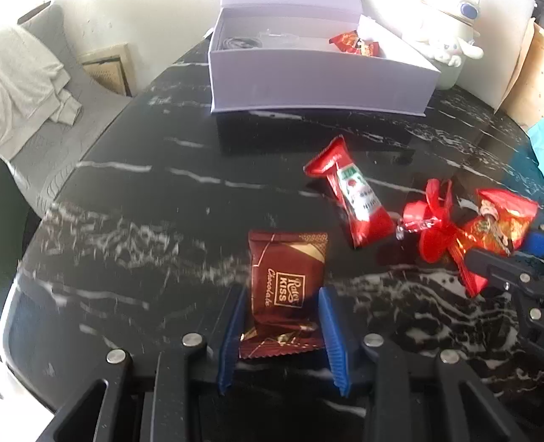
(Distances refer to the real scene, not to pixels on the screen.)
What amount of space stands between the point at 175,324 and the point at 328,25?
44.0 centimetres

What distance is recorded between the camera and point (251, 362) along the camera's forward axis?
0.113 m

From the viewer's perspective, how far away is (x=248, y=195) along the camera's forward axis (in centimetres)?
16.7

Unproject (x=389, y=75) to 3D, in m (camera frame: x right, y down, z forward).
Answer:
(0.108, -0.135, 0.194)

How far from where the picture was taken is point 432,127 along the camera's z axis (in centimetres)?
22.6

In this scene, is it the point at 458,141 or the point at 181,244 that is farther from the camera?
the point at 458,141

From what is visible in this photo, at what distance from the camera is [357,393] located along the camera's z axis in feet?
0.210

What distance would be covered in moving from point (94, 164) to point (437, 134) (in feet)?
1.091

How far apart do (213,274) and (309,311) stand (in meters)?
0.056

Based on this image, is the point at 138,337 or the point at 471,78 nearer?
the point at 138,337

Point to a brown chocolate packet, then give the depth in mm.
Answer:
[288, 274], 125 mm

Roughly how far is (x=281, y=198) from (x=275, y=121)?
83 millimetres

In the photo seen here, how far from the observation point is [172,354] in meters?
0.070

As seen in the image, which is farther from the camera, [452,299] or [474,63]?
[474,63]

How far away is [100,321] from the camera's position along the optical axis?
118mm

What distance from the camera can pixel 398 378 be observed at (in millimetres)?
57

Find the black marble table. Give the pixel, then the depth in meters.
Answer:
(123, 202), 0.162 meters

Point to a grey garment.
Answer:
(22,76)

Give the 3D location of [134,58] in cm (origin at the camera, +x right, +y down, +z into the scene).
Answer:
(-47.8, -55.2, 66.6)

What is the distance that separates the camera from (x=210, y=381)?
0.214ft
